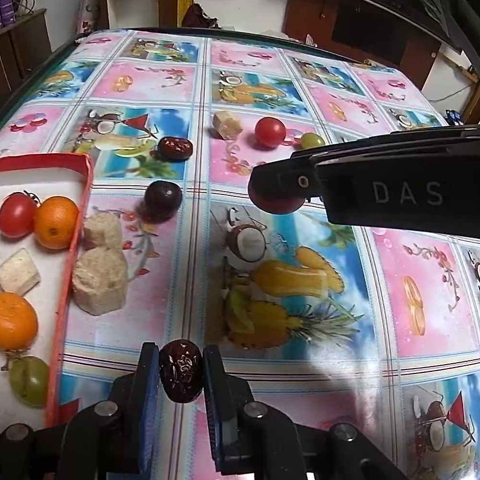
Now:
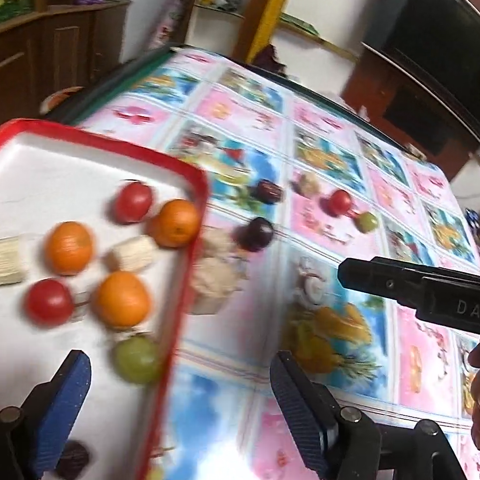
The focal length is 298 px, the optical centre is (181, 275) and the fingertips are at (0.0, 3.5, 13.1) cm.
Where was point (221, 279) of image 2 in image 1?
[104, 270]
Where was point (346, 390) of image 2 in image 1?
[314, 360]
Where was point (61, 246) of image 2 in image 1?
out of view
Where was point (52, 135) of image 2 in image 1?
out of view
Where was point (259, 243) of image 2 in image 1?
[166, 210]
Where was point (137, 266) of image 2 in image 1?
[19, 282]
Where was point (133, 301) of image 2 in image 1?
[8, 323]
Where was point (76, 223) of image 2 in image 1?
out of view
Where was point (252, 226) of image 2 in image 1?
[150, 194]
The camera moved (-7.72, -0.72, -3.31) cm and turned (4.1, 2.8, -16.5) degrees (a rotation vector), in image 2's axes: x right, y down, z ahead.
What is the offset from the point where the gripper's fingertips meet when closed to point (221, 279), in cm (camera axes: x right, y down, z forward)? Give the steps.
Match in image 1: (104, 270)
Lens distortion: small
Without the rotation = (104, 270) rotated by (-4.1, -2.8, 16.5) degrees = (90, 267)
Disparity in x = 90 - 221 = -131 px
Pixels from centre = 90 - 181 = -91 px
Depth = (focal length * move right - pixels from centre * move ahead) / disparity = (298 * (-7.72) - (-91) * (-3.31)) / (-131) = (-2300.56 - 301.21) / (-131) = -2601.77 / (-131) = 19.9 cm
Right of the camera = (x - centre x) * depth / focal length = (221 - 181) * 19.9 / 298 = 2.7 cm
Down from the camera = (y - centre y) * depth / focal length = (279 - 275) * 19.9 / 298 = 0.3 cm
Offset = (right, down, depth) - fingertips = (2.7, 0.3, 19.9) - (0.0, 3.5, 13.1) = (2.7, -3.2, 6.8) cm
Would closing now pinch that exact spot? no
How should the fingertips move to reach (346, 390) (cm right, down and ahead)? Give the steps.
Match in image 1: (314, 360)
Lens distortion: too large to triangulate
Depth ≈ 19.8 cm
Right of the camera ≈ 13.2 cm
Down from the camera ≈ 9.2 cm
Offset = (right, down, depth) - fingertips = (13.2, 9.2, 19.8) - (0.0, 3.5, 13.1) = (13.2, 5.7, 6.7) cm
Would closing now pinch that exact spot? no
